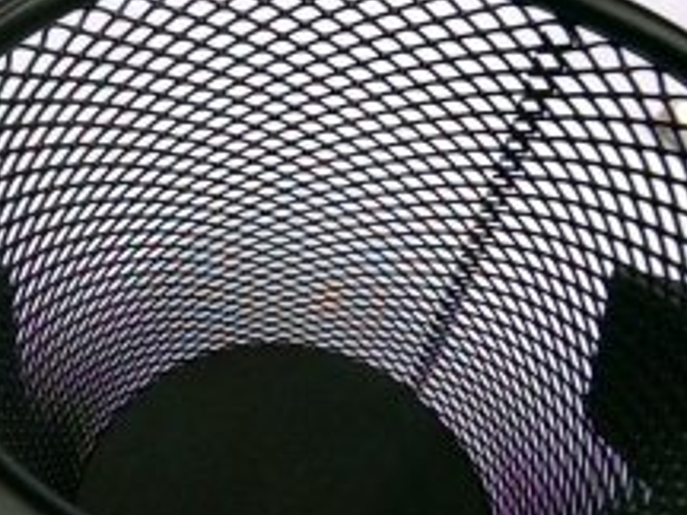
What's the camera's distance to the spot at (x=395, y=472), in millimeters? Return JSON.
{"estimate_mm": 150}
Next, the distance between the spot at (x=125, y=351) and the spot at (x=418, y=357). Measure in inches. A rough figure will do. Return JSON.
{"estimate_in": 3}
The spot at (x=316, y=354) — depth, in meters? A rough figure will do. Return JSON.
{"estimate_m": 0.17}
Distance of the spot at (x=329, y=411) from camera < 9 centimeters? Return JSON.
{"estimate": false}
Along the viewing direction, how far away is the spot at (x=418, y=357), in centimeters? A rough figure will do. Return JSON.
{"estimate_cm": 16}
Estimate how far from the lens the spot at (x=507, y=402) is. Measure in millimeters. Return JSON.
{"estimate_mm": 143}
